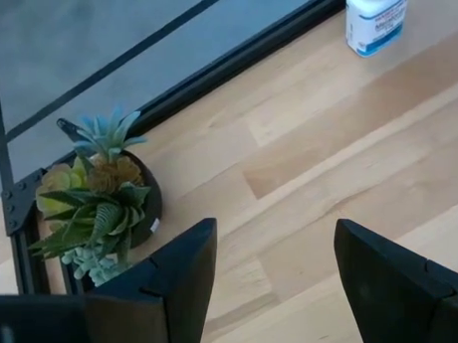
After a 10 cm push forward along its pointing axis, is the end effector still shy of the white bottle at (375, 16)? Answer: Yes
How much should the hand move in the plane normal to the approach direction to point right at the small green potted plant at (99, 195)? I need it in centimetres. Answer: Left: 12.6 cm, then down: 4.0 cm
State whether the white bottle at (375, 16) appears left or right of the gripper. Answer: Right
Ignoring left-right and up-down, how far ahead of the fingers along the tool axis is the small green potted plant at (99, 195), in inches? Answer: 5.3 in
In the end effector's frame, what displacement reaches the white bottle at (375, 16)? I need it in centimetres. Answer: Right: 10.5 cm, then up: 9.8 cm, then forward: 22.6 cm
